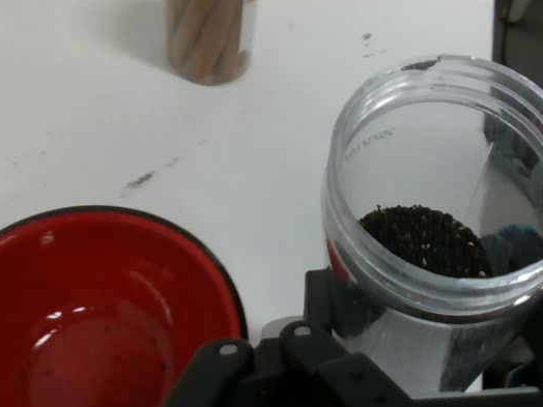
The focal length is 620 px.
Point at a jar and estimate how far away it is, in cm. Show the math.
Location: (210, 7)
Opposite edges: (167, 29), (253, 29)
Apparent size = 253 − 167 = 86 px
Actual size ≈ 6.0 cm
Depth = focal length × actual size / apparent size = 620 × 6.0 / 86 = 43.3 cm
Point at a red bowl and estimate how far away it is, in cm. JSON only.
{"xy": [107, 295], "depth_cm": 36.0}
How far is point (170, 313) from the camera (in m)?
0.357
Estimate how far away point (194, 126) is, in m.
0.440
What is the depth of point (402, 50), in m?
0.511
